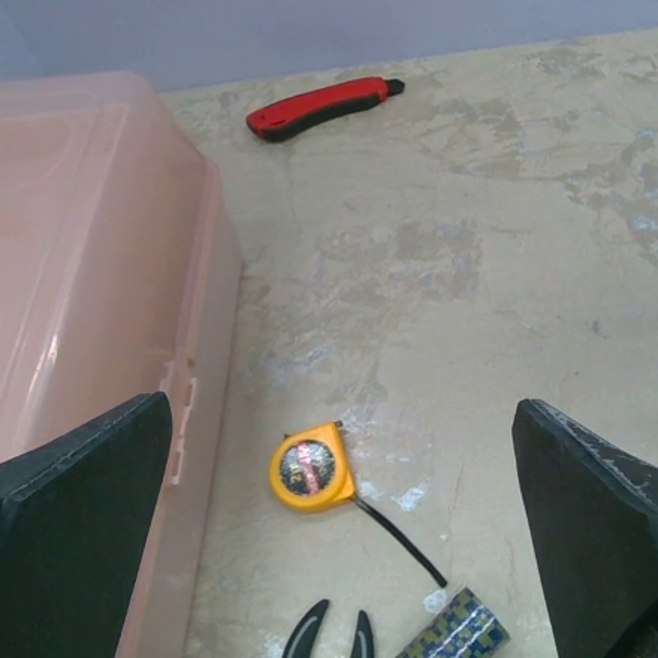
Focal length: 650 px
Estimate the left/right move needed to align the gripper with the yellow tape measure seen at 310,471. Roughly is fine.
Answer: 0.04 m to the left.
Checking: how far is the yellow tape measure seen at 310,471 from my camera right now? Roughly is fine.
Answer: Roughly 0.45 m.
